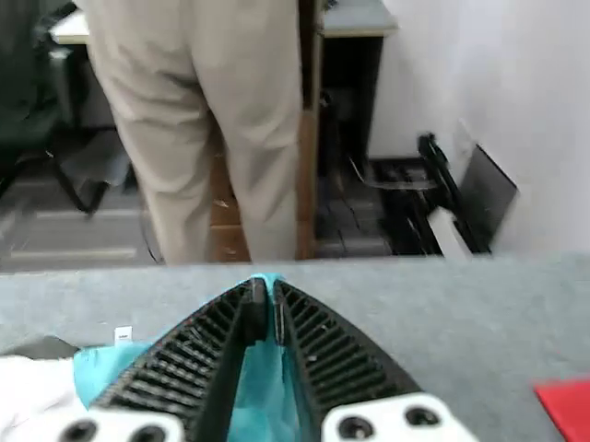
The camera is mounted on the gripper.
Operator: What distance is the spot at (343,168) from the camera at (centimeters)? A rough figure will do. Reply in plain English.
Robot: The z-distance from the camera to the spot at (343,168) is 179 centimeters.
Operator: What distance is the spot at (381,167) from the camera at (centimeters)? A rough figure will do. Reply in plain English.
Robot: The z-distance from the camera to the spot at (381,167) is 165 centimeters.
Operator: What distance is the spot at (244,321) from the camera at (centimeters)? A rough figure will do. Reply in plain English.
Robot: The z-distance from the camera to the spot at (244,321) is 12 centimeters.
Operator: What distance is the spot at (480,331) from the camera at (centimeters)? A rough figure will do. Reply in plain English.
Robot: The z-distance from the camera to the spot at (480,331) is 47 centimeters.
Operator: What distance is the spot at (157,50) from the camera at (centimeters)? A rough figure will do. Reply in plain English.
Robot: The z-distance from the camera to the spot at (157,50) is 62 centimeters.
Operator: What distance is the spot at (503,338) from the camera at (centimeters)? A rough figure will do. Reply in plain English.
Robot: The z-distance from the camera to the spot at (503,338) is 46 centimeters.
